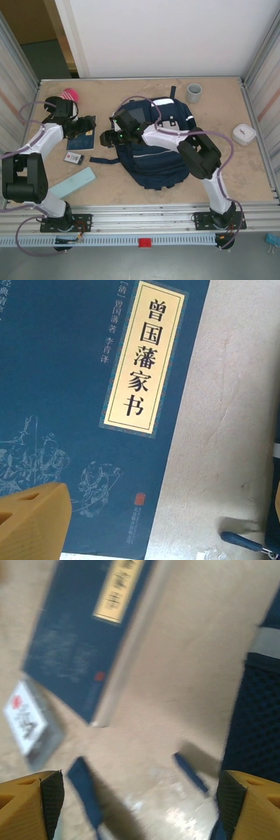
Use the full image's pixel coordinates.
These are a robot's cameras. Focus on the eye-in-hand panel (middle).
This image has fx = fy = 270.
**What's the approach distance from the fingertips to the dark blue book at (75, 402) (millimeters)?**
About 69 mm

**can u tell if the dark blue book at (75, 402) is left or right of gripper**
Left

